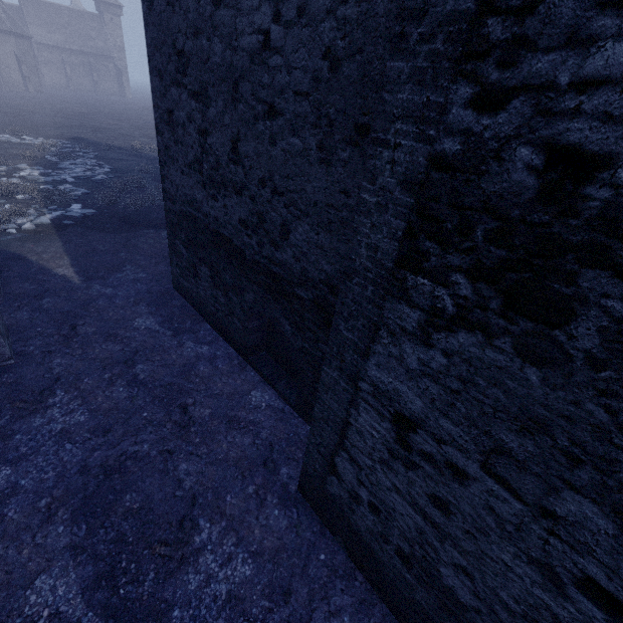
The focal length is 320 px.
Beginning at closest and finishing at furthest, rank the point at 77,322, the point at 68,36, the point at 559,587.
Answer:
the point at 559,587 → the point at 77,322 → the point at 68,36

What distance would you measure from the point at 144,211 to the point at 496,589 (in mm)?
14509

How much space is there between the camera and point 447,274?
198 centimetres

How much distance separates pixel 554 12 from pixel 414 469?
9.36 feet

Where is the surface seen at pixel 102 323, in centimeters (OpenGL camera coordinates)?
(-445, -25, -682)

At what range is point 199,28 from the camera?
4.37m

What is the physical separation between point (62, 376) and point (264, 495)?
13.4 ft

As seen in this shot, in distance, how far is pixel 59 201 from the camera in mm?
12027

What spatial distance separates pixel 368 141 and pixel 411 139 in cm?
116

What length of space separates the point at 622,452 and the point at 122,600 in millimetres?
4467

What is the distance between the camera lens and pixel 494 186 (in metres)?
1.67

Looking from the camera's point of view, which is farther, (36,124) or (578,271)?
(36,124)

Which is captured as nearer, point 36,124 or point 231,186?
point 231,186

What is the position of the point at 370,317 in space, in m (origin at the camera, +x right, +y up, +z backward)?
(0.47, -0.04, -2.56)

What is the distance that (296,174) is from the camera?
12.3ft

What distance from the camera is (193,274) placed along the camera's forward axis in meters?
7.05

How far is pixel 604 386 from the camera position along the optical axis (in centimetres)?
154

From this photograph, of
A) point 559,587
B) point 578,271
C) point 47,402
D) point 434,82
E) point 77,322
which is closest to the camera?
point 578,271

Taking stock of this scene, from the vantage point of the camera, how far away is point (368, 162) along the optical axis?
220 centimetres

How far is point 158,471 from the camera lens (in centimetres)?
439

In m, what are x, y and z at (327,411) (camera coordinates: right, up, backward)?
(0.16, -1.05, -3.38)

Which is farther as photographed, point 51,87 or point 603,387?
point 51,87

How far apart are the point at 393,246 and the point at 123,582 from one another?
4.35 metres
